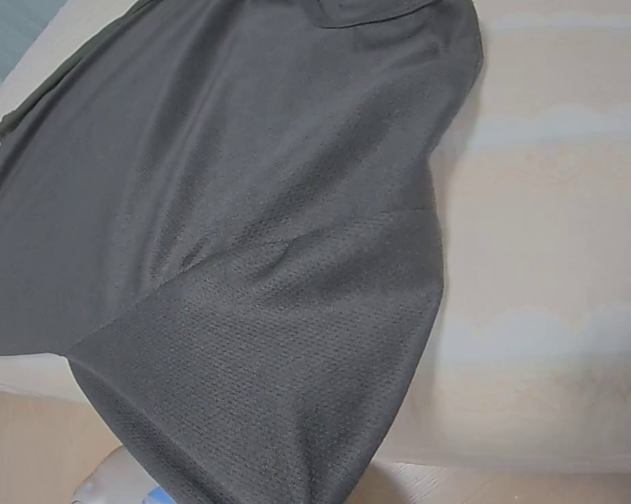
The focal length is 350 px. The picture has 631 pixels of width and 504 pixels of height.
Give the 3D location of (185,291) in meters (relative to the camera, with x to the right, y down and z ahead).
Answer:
(-0.053, 0.015, 0.140)

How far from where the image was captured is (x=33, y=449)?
2.482 ft

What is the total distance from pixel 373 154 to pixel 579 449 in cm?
13.4

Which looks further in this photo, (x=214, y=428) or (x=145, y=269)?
(x=145, y=269)

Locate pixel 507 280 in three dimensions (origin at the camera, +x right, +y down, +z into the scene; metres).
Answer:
(0.060, 0.007, 0.105)

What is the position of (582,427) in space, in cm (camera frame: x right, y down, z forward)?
(9.3, 5.4, 9.4)

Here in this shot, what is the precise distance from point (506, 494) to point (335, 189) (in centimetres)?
48.1

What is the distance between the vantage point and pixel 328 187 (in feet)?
0.447

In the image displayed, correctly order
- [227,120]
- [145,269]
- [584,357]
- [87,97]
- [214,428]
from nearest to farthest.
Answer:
[584,357] < [214,428] < [145,269] < [227,120] < [87,97]

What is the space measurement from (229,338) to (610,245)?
0.134 metres

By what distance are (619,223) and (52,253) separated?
305mm

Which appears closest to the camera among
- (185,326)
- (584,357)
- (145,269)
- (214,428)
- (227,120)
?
(584,357)

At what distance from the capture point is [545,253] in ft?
0.338

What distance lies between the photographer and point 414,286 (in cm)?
11.0

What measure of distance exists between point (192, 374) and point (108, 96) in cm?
27.1

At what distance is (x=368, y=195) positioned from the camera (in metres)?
0.128

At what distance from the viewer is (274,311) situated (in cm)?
12.1

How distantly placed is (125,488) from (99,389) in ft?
0.893

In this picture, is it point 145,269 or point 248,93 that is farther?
point 248,93

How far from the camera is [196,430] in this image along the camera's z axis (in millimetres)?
114

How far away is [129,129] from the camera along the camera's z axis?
22.8 centimetres

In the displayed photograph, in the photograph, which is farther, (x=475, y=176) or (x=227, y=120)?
(x=227, y=120)

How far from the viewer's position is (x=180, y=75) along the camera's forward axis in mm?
226
